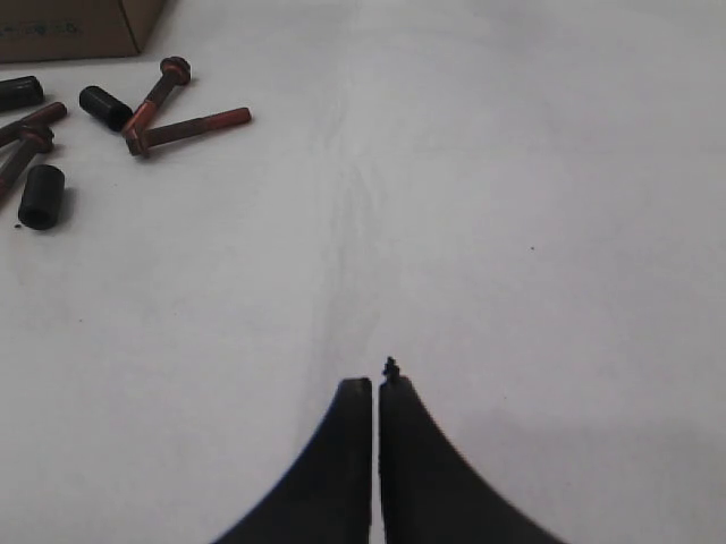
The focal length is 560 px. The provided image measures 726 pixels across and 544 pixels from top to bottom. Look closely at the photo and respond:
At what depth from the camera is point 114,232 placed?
301 mm

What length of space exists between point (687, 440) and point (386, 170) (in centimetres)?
19.7

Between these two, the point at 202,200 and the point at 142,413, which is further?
the point at 202,200

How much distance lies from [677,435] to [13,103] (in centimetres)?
42.8

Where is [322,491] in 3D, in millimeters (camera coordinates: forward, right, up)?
(76, -6, -33)

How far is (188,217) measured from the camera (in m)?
0.306

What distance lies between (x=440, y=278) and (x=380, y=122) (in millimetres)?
132

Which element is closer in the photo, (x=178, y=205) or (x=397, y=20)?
(x=178, y=205)

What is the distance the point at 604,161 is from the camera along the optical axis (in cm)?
32.4

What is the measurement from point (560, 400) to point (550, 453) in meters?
0.023

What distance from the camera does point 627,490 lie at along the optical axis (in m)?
0.202

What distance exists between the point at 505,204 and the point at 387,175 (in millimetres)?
69

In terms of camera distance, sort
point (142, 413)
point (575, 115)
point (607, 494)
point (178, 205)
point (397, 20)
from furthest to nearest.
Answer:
point (397, 20), point (575, 115), point (178, 205), point (142, 413), point (607, 494)

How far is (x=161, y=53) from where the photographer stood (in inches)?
16.89

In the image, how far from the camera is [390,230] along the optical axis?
0.962 feet

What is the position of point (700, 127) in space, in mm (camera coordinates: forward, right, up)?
(342, 201, 73)

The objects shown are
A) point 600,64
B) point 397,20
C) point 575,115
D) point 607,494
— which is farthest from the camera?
point 397,20

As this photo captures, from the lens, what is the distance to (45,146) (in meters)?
0.344

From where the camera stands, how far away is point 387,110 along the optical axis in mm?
367

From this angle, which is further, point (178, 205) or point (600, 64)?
point (600, 64)

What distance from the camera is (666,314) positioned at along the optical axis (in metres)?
0.252

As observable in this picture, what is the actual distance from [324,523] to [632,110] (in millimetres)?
356

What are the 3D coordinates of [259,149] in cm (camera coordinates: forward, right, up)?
(34.5, -6.7, 6.1)
